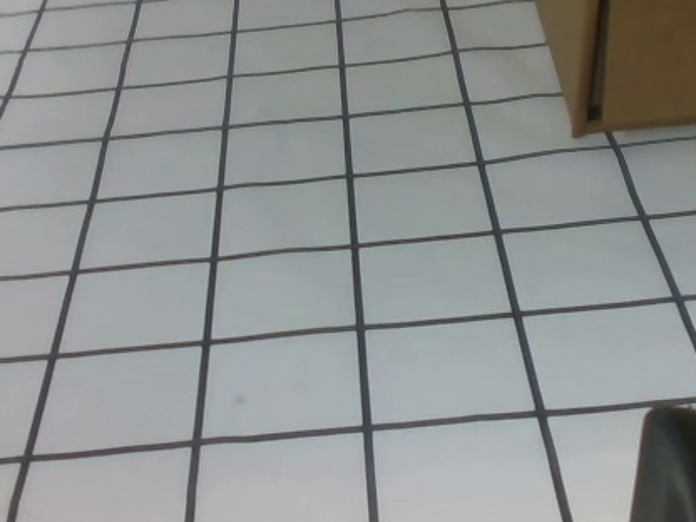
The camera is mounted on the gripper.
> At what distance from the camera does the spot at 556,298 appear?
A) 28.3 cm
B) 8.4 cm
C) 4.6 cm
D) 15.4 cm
A
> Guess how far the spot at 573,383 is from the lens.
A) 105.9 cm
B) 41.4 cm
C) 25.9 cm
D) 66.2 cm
C
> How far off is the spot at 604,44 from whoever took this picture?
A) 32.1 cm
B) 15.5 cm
A
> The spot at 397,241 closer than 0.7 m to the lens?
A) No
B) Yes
B
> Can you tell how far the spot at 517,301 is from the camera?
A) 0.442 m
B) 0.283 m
B
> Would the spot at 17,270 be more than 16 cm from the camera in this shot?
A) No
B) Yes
B
